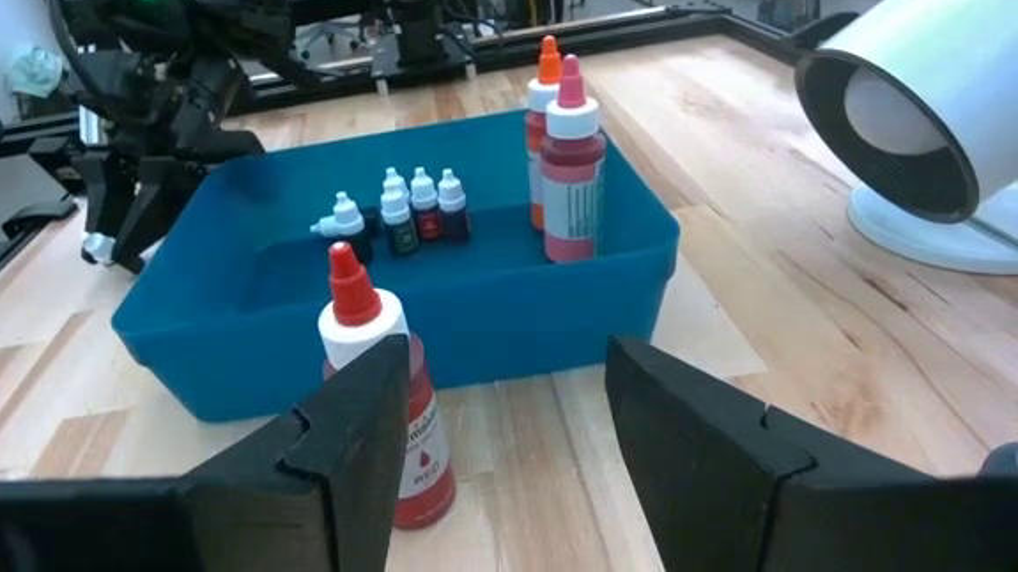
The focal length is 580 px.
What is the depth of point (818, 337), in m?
0.276
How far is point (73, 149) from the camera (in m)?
0.424
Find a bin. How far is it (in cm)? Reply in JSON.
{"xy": [629, 296], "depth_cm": 25.1}
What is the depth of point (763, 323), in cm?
29.0
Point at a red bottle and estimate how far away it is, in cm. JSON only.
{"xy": [425, 454], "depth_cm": 20.5}
